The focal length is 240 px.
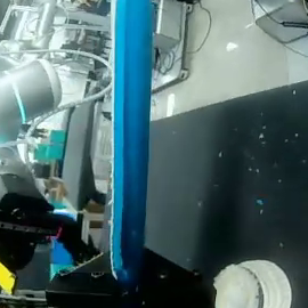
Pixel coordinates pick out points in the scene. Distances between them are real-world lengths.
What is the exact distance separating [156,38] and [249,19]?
0.801m

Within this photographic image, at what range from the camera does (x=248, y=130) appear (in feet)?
0.855

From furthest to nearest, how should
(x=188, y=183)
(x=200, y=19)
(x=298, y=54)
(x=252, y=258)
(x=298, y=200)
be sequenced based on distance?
(x=200, y=19)
(x=298, y=54)
(x=188, y=183)
(x=252, y=258)
(x=298, y=200)

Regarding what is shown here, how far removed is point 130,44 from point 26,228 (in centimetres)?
23.7

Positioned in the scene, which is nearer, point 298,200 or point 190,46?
point 298,200

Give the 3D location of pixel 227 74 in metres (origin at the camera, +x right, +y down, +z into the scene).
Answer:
(0.457, -0.487, 1.378)

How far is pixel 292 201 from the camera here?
193 mm

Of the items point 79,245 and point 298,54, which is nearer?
point 79,245

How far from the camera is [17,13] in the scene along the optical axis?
5.382 ft

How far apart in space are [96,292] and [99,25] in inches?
88.75

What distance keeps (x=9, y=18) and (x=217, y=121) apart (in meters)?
2.131

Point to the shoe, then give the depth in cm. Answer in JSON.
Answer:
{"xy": [255, 299], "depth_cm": 15.8}

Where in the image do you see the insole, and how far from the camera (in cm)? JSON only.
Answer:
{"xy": [129, 112], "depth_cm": 7.4}

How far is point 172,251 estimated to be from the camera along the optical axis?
357mm

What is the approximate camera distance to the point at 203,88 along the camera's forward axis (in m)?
1.589

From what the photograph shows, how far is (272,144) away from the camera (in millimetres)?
227

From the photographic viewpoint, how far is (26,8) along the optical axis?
158.8 cm

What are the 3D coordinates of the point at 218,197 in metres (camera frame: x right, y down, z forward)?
(0.081, 0.054, 0.288)

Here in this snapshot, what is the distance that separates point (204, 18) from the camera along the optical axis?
1659 mm
